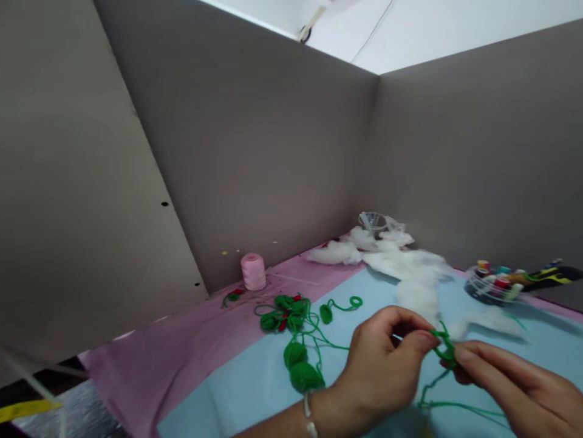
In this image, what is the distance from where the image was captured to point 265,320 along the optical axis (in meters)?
0.34

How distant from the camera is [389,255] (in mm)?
490

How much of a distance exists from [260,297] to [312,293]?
0.12m

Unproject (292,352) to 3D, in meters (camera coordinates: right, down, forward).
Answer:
(0.002, 0.267, 0.288)

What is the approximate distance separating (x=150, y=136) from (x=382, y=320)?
1.289ft

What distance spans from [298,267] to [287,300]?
0.488ft

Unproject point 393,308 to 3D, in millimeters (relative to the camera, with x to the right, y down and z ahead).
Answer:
(110, 130, 207)

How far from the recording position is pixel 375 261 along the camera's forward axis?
48.7 cm

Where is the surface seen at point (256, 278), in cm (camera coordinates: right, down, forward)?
(-7.8, 17.4, 42.3)

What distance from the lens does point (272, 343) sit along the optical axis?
12.87 inches

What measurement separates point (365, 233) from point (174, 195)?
47.4cm

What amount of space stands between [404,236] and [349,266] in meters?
0.19

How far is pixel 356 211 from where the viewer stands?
0.66 metres

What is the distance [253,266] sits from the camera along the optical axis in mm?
408

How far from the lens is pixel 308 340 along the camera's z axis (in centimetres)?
31.2

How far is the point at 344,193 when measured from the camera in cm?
62.8

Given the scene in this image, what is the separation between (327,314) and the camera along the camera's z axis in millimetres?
369

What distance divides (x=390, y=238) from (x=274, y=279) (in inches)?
13.78
